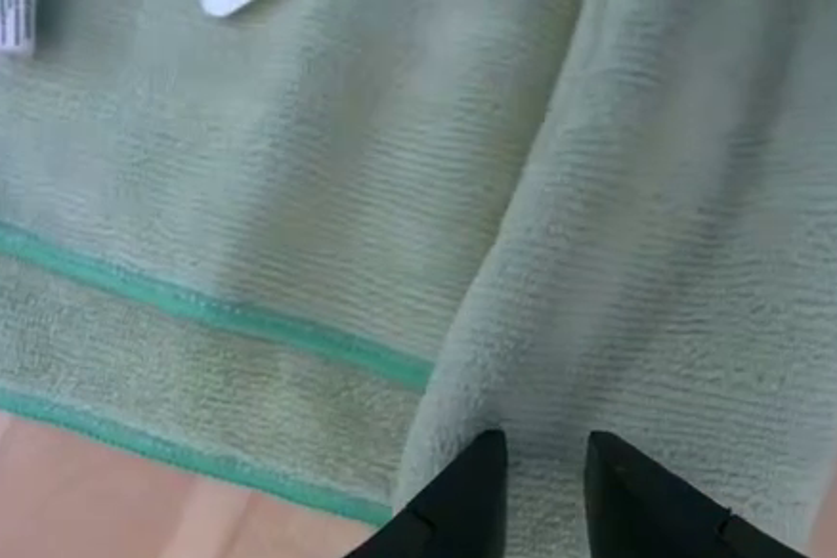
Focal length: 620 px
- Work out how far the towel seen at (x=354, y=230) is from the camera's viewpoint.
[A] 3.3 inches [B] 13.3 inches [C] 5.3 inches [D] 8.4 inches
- C
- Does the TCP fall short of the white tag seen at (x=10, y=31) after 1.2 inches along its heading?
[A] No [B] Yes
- B
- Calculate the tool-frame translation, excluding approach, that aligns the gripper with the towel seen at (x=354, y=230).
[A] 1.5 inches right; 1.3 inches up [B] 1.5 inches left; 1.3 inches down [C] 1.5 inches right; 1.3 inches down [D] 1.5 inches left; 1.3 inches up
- D
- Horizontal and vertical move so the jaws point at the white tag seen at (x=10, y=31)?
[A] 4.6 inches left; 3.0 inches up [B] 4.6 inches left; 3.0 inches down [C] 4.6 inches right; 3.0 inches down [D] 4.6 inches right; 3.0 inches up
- A
